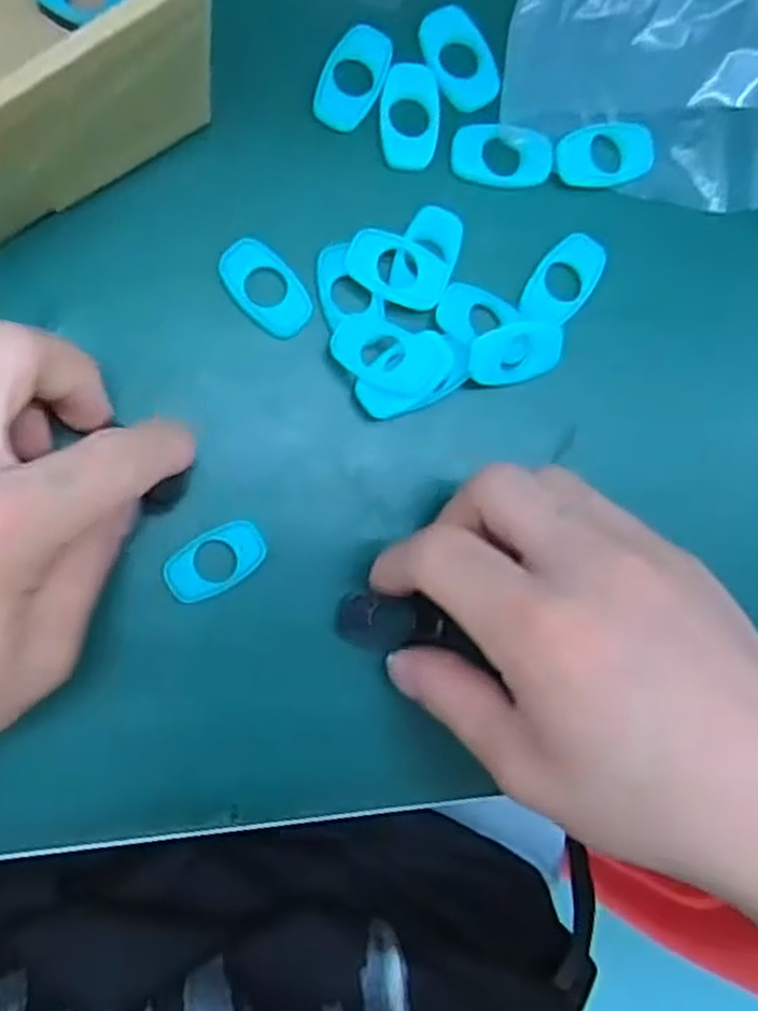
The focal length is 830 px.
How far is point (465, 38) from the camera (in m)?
0.264
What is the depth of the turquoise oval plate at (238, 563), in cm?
26.1
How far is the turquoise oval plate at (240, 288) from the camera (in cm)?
26.3
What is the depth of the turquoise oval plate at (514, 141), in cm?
26.7
